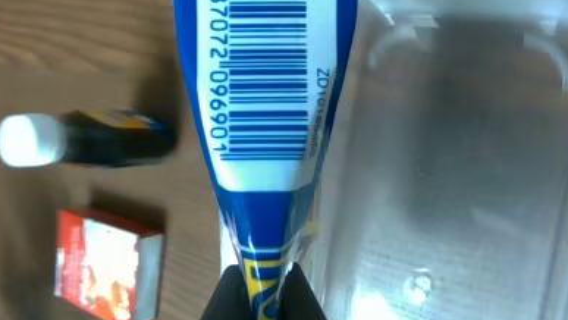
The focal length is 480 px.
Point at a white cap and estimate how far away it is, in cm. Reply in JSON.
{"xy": [30, 134], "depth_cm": 26.2}
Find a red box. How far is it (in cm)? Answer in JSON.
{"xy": [109, 259], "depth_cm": 34.6}
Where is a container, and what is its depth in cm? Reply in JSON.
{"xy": [470, 207], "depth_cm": 24.9}
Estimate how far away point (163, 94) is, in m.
0.36
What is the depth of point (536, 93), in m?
0.23
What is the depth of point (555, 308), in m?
0.23
